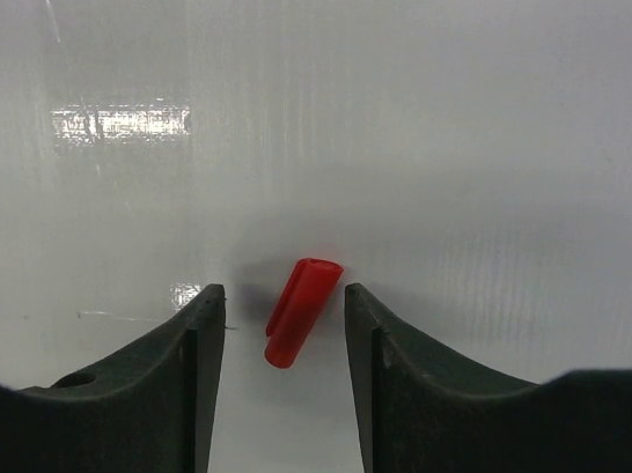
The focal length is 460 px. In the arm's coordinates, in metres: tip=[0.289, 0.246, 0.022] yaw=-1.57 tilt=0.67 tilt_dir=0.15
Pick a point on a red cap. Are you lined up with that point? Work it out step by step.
Red cap: pixel (315, 276)
Going straight down, the gripper lands at: (286, 288)
Gap right in the picture ~ 0.010 m
Gap up in the picture ~ 0.005 m
Picture right, in the arm's axes = (cos(yaw), sin(yaw)) = (cos(-1.57), sin(-1.57)) = (0.001, -1.000)
Picture up, in the arm's axes = (-sin(yaw), cos(yaw)) = (1.000, 0.001)
Move = gap right * picture right + gap up * picture up = 0.010 * (0.001, -1.000) + 0.005 * (1.000, 0.001) = (0.005, -0.010) m
Goal = tip + move = (0.289, 0.246) + (0.005, -0.010) = (0.294, 0.236) m
Distance to move = sqrt(0.005**2 + (-0.010)**2) = 0.011 m
Lined up (within 0.02 m)? 0.011 < 0.02, so yes
